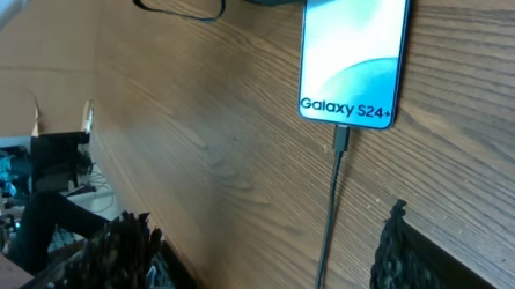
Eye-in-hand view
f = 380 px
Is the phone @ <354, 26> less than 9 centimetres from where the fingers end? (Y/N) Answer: N
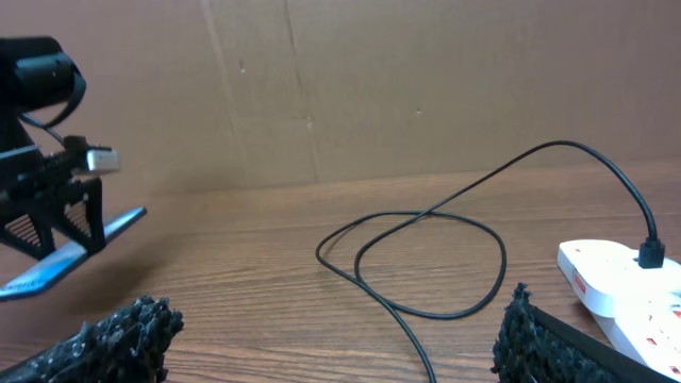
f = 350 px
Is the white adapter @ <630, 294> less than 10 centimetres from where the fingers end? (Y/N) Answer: N
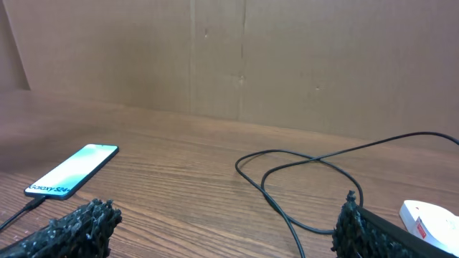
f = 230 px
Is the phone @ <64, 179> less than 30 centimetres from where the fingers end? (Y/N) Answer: N
